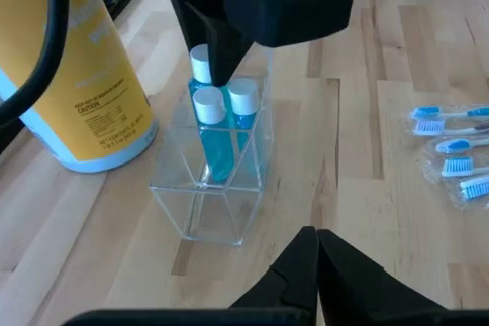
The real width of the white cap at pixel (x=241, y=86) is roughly 2.0 centimeters.
